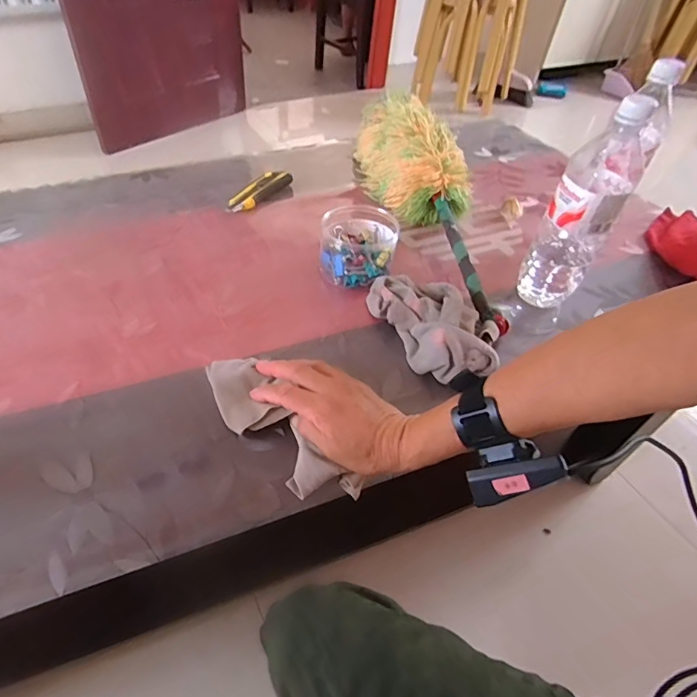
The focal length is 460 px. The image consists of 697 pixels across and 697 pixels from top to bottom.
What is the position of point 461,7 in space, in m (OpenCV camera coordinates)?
(0.507, -1.592, 2.372)

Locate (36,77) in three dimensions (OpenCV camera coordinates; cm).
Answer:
(-142.3, -122.6, 203.5)

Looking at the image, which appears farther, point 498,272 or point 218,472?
point 498,272

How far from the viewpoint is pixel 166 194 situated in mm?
770

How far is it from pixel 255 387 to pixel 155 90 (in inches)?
88.27

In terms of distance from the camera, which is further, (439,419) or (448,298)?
(448,298)

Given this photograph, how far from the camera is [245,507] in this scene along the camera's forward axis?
0.393 m

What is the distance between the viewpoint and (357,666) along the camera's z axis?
0.354 m

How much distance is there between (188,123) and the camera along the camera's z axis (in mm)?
2319

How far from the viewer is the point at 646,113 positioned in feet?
1.591

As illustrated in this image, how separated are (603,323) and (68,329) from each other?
0.526m

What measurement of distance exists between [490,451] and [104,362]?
39.9cm

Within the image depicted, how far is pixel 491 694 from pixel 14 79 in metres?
2.740

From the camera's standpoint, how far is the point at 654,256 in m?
0.733

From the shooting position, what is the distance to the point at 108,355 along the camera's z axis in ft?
1.606

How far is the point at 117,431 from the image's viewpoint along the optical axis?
0.424 m

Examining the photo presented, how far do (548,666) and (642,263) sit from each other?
69.9 centimetres

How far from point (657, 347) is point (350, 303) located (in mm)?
361

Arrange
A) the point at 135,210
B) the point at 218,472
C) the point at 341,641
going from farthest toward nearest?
the point at 135,210 > the point at 218,472 > the point at 341,641

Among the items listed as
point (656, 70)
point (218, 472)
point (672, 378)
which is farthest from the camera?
point (656, 70)

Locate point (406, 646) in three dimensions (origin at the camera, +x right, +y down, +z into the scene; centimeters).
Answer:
(4.6, 24.6, 37.3)

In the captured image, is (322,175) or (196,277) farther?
(322,175)

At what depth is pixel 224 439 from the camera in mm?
434
